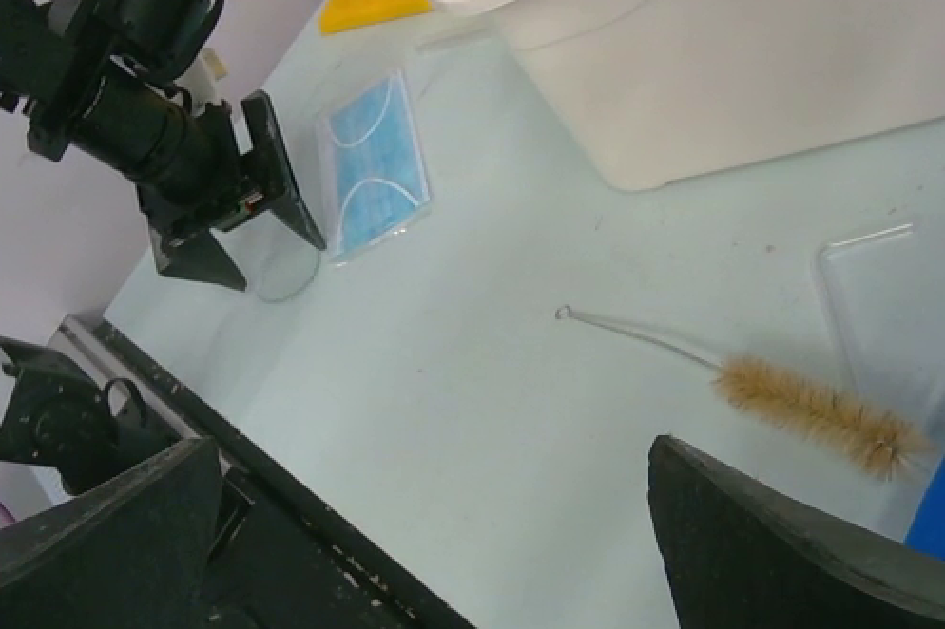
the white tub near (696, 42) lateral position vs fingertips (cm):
right 11.9
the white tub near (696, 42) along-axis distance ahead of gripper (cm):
24.5
